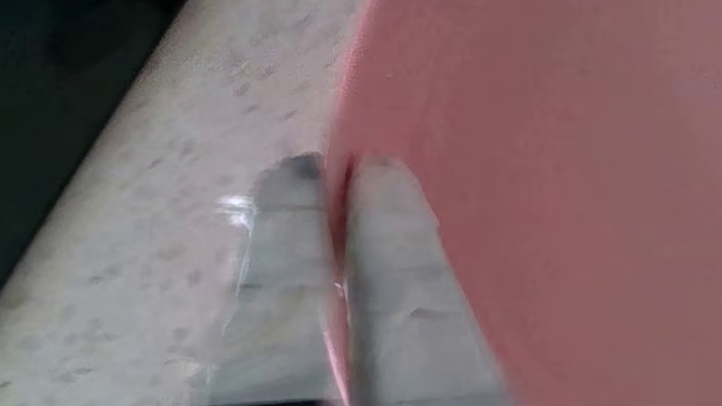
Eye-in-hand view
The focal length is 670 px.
Report the depth value at the surface at (155, 23).
1: 3 inches
2: 6 inches
3: 12 inches

2: 6 inches

Report the depth value at the surface at (177, 293).
1: 6 inches
2: 3 inches

1: 6 inches

Report the depth value at the surface at (181, 390).
1: 7 inches
2: 11 inches

1: 7 inches

Report the depth value at the surface at (702, 24).
1: 2 inches
2: 12 inches
3: 7 inches
4: 4 inches

3: 7 inches

